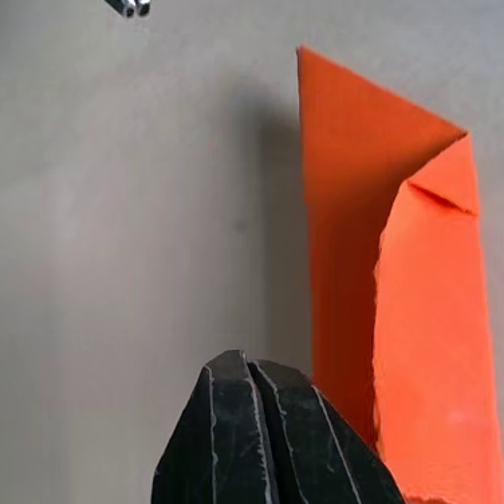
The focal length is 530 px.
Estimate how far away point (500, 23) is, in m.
0.186
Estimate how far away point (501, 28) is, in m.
0.186
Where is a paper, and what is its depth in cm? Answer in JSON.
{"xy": [404, 152], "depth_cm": 14.9}
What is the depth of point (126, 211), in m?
0.183
